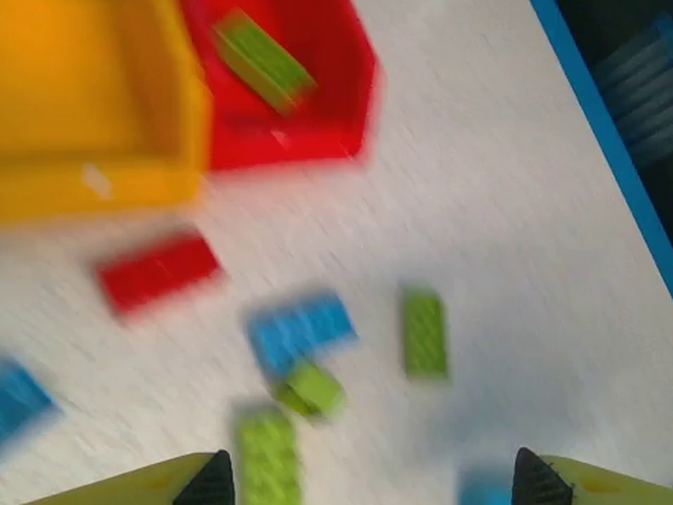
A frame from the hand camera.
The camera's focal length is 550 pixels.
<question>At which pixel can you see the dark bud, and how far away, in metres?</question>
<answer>Not in frame.</answer>
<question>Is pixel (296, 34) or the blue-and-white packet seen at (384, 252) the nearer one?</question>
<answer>Not in view.</answer>
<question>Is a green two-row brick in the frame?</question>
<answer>Yep.</answer>
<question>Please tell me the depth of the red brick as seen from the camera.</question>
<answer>Approximately 0.311 m.</answer>
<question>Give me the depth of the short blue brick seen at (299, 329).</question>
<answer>Approximately 0.337 m.</answer>
